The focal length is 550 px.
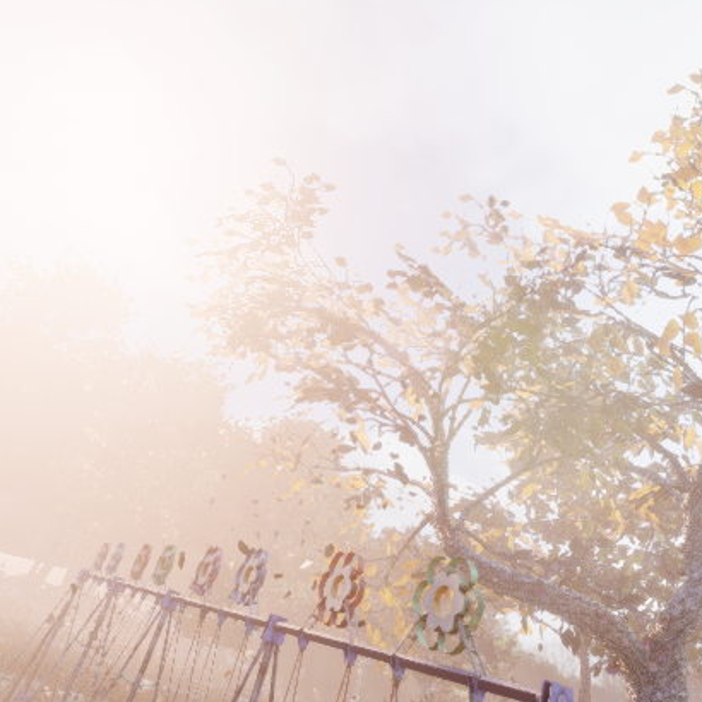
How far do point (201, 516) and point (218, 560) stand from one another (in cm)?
5116

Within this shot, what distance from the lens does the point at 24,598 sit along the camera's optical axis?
7078cm

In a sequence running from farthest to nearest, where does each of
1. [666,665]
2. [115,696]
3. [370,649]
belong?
[115,696] > [666,665] > [370,649]

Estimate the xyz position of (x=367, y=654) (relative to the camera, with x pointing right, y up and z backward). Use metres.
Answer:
(0.23, -4.18, -8.15)

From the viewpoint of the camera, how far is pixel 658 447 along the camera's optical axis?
22.4 metres

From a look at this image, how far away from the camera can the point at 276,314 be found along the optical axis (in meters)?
30.3

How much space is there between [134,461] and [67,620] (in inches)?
780

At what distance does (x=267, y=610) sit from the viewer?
81378 millimetres

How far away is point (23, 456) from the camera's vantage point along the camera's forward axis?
217 feet

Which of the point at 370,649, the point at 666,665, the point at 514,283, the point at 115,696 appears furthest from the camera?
the point at 115,696

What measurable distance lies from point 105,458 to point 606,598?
63144 mm

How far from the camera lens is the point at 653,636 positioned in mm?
19646

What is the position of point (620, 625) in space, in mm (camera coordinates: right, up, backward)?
(9594, -9598, -20555)

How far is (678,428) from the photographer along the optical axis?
29.5 m

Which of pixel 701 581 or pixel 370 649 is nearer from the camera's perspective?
pixel 370 649

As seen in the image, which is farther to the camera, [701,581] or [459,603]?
[701,581]

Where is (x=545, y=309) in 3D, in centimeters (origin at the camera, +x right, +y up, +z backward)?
(875, 203, -2452)

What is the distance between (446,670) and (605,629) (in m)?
16.8

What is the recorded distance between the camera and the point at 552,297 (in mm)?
23195

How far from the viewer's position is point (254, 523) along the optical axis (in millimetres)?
57974

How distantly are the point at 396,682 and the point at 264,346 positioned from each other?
79.7 ft

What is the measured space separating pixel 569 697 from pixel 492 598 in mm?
26558

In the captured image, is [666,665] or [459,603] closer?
[459,603]
